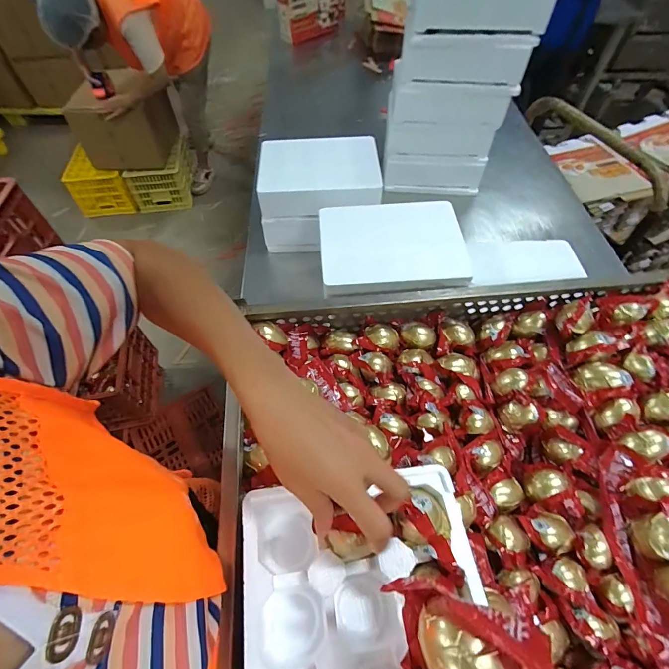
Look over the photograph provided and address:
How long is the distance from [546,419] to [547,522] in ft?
0.470

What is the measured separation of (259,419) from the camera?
27.0cm

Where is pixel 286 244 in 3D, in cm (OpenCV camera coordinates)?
(-12.0, -22.5, 89.5)

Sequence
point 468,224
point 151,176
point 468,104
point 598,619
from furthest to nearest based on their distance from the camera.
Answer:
point 151,176, point 468,224, point 468,104, point 598,619

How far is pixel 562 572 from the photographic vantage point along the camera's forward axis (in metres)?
0.424

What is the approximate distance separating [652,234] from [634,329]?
4.857ft

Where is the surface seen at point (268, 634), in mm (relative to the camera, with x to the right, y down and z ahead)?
(-59, 266, 317)

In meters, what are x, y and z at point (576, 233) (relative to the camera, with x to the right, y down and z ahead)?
(0.718, -0.300, 1.063)

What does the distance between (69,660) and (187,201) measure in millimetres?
2587

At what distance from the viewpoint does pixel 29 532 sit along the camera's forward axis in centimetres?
19.5

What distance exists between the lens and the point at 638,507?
45.6 cm

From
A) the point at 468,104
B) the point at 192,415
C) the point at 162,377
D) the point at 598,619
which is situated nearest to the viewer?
the point at 598,619

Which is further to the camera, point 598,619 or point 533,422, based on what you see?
point 533,422

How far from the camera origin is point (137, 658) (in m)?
0.228

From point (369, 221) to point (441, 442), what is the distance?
47.6cm

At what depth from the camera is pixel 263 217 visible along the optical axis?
844mm

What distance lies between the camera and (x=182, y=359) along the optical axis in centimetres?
164.4

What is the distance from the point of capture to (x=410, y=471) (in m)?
0.351

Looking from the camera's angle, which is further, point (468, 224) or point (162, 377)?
point (162, 377)

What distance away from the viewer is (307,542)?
1.212 feet

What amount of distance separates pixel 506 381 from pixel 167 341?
1468 mm

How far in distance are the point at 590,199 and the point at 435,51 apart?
85.2 cm

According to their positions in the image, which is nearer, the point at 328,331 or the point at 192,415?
the point at 328,331
